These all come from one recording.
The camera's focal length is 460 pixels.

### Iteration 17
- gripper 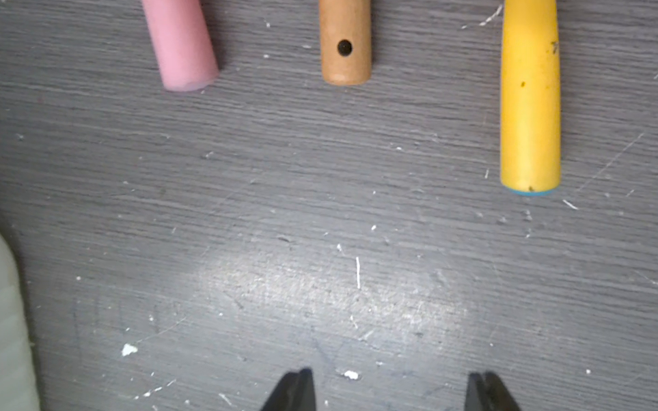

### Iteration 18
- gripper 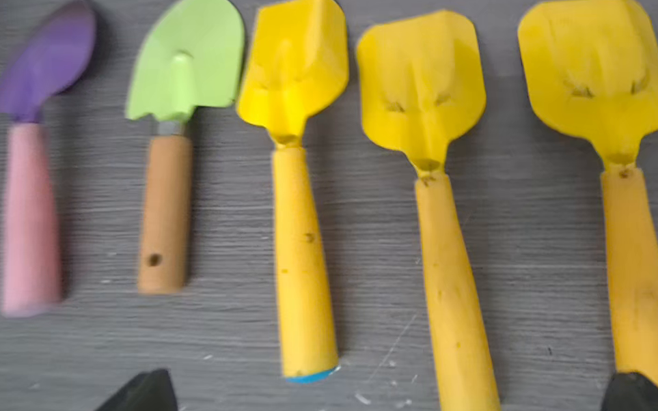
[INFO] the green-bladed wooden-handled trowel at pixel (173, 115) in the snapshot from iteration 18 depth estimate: 11.5 inches.
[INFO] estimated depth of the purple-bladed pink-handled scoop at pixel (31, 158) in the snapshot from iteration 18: 11.9 inches.
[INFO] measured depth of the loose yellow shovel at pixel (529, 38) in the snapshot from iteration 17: 6.3 inches.
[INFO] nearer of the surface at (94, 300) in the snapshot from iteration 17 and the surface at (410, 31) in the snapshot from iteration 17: The surface at (410, 31) in the snapshot from iteration 17.
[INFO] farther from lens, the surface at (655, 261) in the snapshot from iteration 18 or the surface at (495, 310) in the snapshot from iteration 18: The surface at (495, 310) in the snapshot from iteration 18.
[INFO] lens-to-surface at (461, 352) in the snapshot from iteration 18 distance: 7.7 inches.
